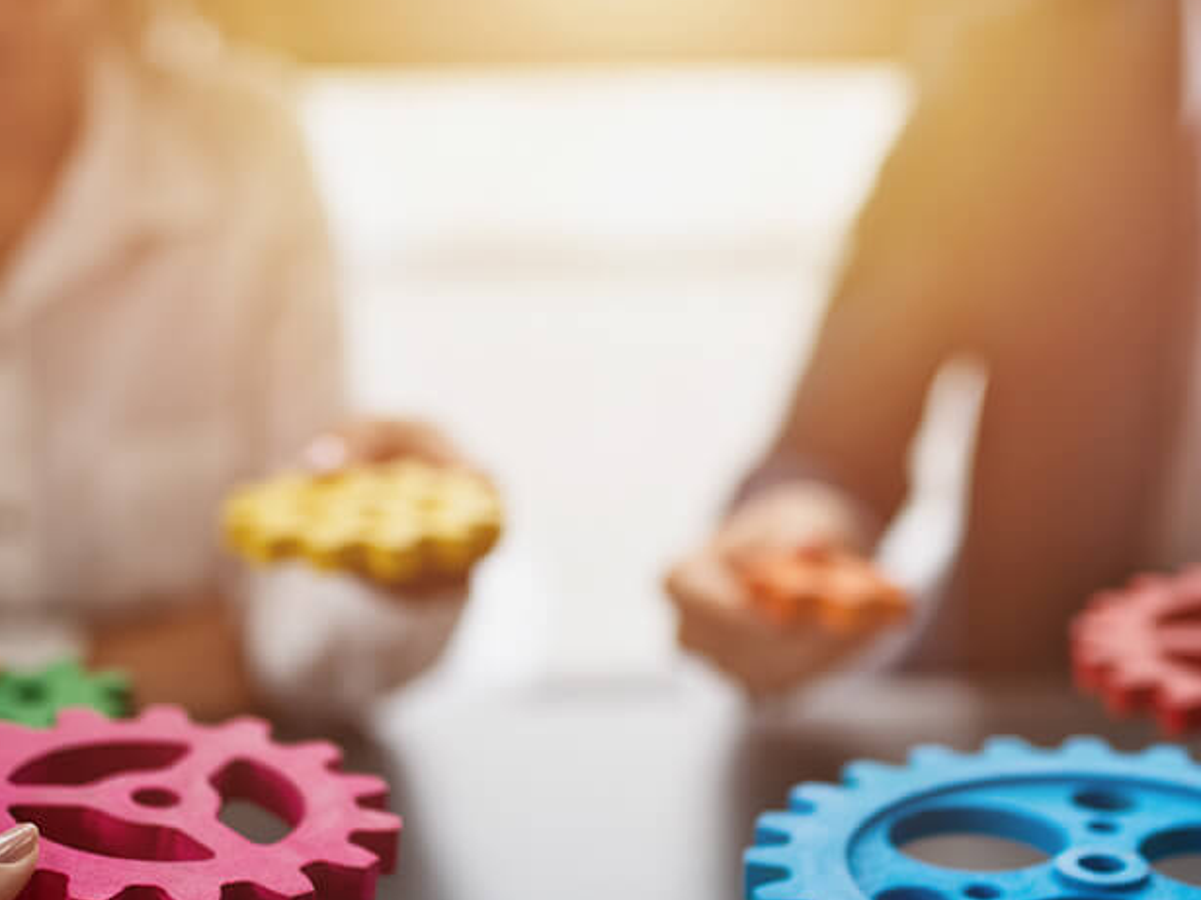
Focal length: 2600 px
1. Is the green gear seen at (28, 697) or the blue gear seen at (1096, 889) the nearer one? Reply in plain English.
In the comparison between the green gear seen at (28, 697) and the blue gear seen at (1096, 889), the closer to the camera is the blue gear.
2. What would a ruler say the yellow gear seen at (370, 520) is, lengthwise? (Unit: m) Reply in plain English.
At its longest, the yellow gear seen at (370, 520) measures roughly 0.094 m.
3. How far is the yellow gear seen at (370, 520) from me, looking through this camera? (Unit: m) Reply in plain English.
The z-distance from the camera to the yellow gear seen at (370, 520) is 0.883 m.
